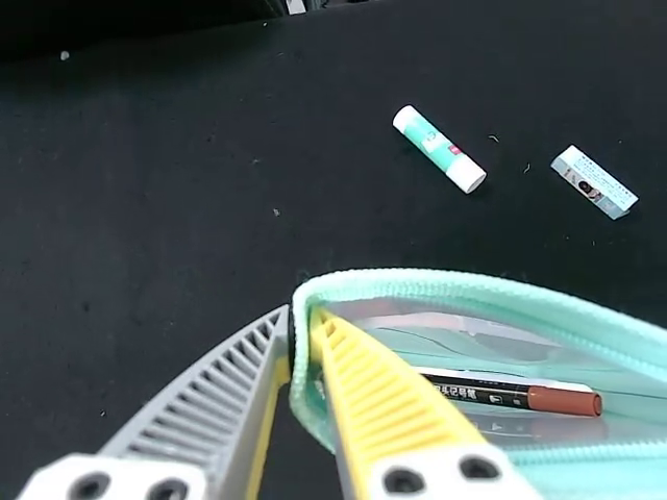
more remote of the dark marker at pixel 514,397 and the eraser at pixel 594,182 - the eraser
